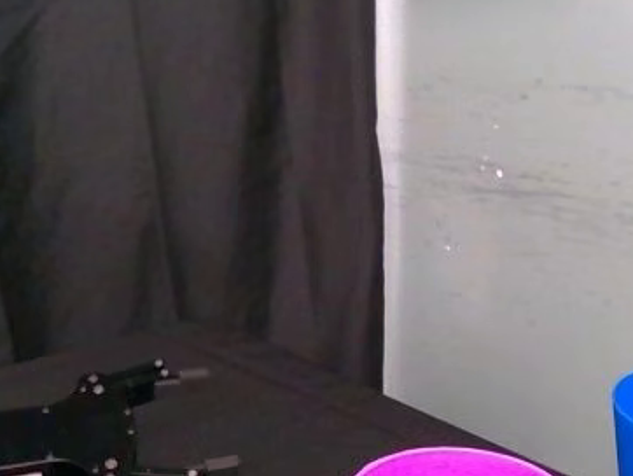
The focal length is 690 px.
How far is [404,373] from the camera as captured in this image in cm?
108.1

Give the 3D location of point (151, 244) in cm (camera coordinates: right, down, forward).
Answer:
(-20.1, 0.9, 88.2)

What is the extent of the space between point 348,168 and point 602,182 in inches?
13.89

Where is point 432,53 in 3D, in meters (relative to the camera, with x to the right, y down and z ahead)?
(0.156, -0.245, 0.925)

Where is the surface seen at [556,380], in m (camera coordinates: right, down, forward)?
(0.312, 0.185, 0.856)

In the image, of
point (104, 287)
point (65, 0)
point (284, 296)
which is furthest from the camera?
point (284, 296)

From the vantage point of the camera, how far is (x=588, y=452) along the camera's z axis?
2.741 feet

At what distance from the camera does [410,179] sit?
1000 millimetres

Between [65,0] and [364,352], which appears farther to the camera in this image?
[364,352]

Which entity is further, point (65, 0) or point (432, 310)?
point (432, 310)

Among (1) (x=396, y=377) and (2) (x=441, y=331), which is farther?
(1) (x=396, y=377)

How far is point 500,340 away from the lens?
3.012 ft

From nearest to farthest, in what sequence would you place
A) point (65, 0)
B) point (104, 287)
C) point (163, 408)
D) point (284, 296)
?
point (163, 408) → point (65, 0) → point (104, 287) → point (284, 296)

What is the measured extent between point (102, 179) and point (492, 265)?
496mm

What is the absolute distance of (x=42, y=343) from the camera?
0.836 m

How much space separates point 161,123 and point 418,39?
1.168 feet

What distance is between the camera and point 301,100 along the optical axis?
94.1 cm

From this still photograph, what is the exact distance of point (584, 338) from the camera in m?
0.812

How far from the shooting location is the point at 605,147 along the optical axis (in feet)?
2.469

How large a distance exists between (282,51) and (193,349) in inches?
15.53

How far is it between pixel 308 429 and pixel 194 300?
356mm

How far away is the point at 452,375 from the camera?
100.2cm

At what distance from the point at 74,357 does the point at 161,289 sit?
137 mm
